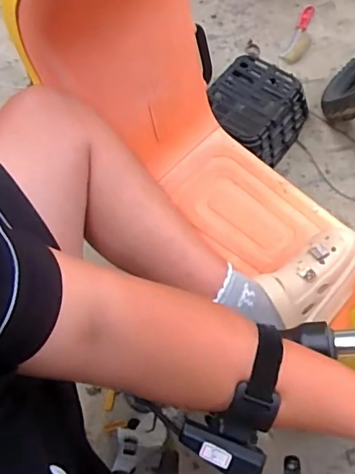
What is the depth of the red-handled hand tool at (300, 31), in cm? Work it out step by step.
Edge pixels: (314, 7), (287, 63)
Actual span across the line of sight ~ 18.7 cm
Span in the image = sqrt((314 - 287)**2 + (63 - 7)**2) = 62 px
Focal length ~ 500 px
Distance from the camera = focal length * actual span / span in the image = 500 * 18.7 / 62 = 150.8 cm
